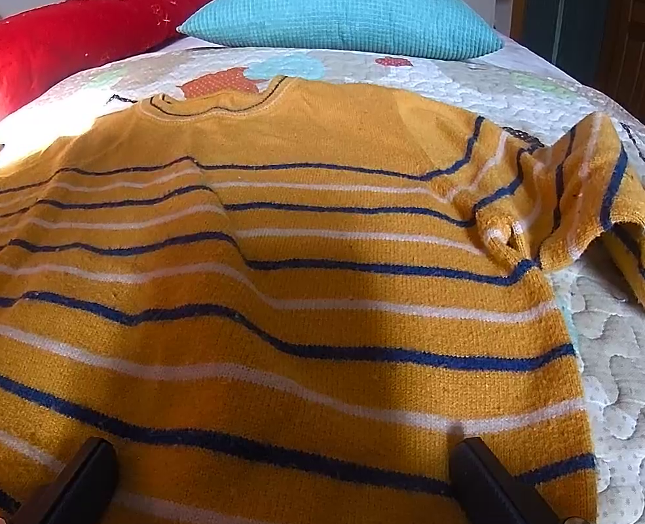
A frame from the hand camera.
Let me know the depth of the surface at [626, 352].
I'd say 13.4 cm.
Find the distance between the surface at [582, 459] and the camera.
Around 8.9 cm.
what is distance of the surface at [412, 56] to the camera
Depth: 50.4 cm.
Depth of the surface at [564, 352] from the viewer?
I'd estimate 11.9 cm.
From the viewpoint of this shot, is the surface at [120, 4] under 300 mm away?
No
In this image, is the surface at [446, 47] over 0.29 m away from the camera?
Yes
